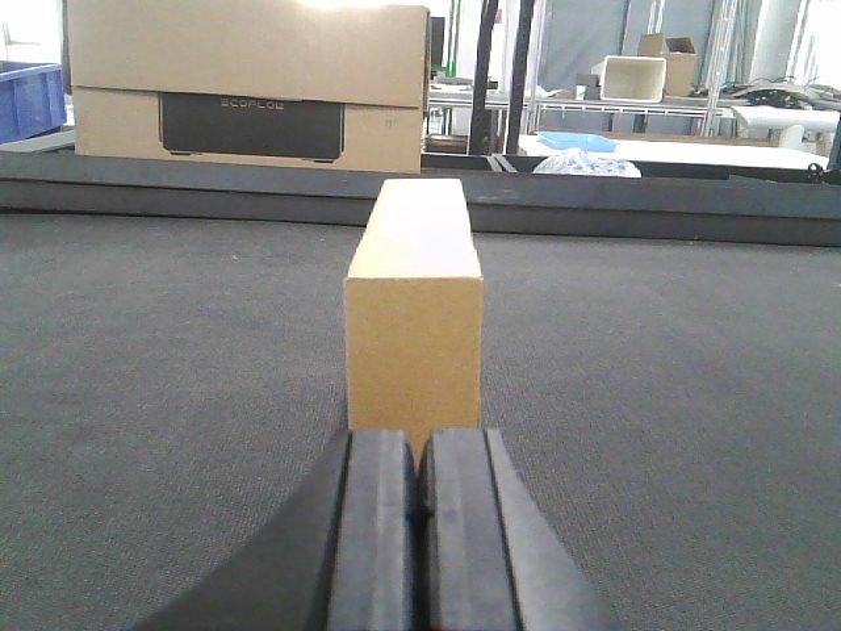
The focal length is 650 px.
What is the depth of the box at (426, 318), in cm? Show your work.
Physical size: about 5.3 cm
Edge pixels: (344, 318), (481, 318)
Size in pixels = 481 - 344 = 137 px
Distance from the camera = focal length * physical size / size in pixels = 650 * 5.3 / 137 = 25.1 cm
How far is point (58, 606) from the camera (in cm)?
27.9
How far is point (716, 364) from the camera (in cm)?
55.0
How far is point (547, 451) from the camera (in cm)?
41.4
